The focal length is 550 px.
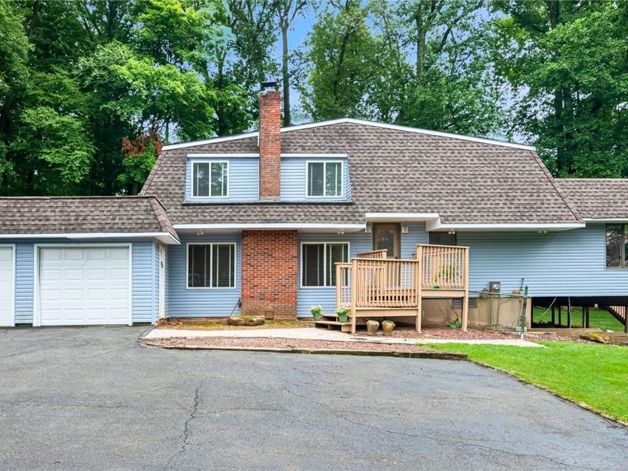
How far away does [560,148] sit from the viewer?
2675 cm

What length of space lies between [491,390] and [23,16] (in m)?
24.9

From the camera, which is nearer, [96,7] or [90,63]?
[90,63]

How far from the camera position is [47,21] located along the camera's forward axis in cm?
2691

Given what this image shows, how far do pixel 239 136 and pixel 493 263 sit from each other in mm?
8750

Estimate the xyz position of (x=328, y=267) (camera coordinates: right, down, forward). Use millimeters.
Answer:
(426, 959, 16310)

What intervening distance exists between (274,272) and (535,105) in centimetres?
2034

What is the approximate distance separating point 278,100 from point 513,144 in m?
7.78

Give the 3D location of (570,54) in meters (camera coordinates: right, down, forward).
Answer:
(11.92, -8.43, 24.90)

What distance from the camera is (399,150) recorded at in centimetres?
1762

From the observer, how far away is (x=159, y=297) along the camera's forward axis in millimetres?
14329

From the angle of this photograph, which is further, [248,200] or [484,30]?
[484,30]

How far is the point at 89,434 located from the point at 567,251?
48.8 feet

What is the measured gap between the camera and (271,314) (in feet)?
50.8

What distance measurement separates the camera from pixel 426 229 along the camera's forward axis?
1640cm

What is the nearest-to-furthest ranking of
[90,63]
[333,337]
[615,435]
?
1. [615,435]
2. [333,337]
3. [90,63]

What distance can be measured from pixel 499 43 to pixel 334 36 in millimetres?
9417

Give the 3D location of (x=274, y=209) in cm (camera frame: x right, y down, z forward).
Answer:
(-109, -73, 1540)

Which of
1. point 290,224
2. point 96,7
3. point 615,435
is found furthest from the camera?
point 96,7

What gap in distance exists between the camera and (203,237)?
16122 millimetres

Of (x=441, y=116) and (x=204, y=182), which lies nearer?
(x=204, y=182)

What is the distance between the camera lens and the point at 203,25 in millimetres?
27398

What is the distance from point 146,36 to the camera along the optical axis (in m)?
25.8
